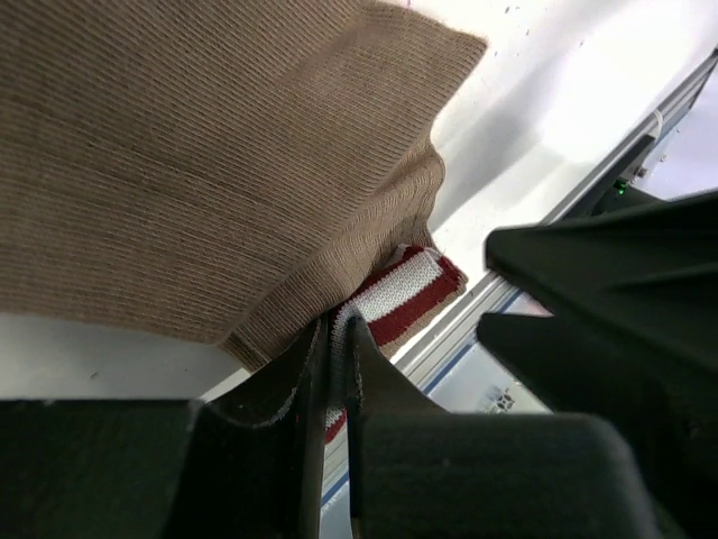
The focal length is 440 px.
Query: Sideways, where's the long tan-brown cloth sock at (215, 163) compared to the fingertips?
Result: left: 2.1 cm
